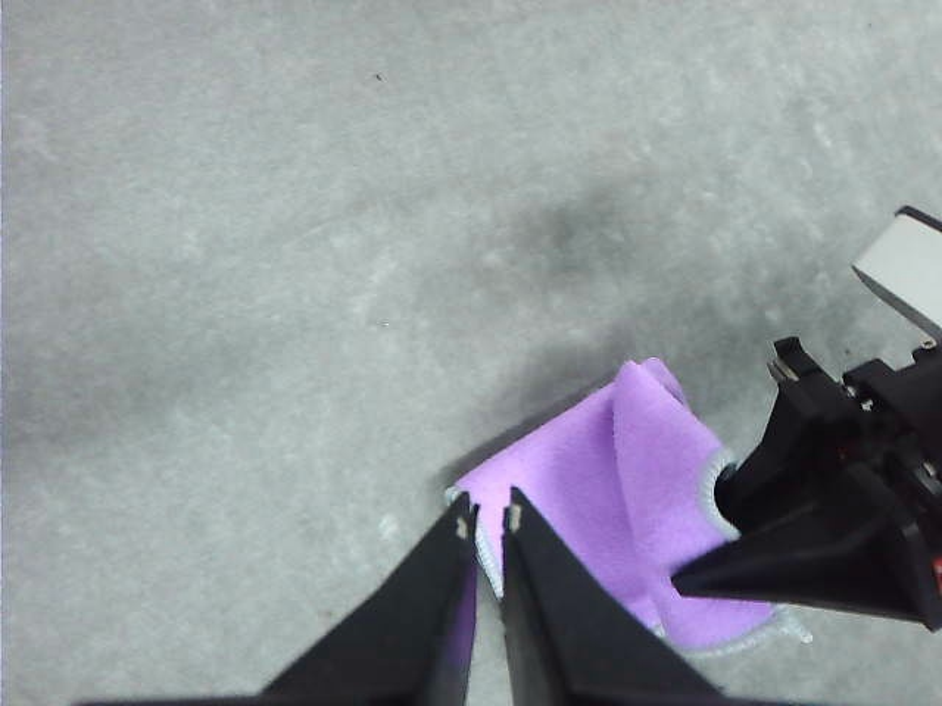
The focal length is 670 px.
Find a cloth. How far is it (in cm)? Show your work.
Pixel: (620, 471)
Edge pixels: (544, 425), (700, 649)
Span in pixels = √((700 - 544)² + (649 - 425)²) = 273 px
Actual span ≈ 11.5 cm
Distance = focal length · actual span / span in pixels = 670 · 11.5 / 273 = 28.2 cm
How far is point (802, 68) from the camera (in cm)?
44.8
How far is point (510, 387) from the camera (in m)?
0.339
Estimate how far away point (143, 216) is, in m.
0.304
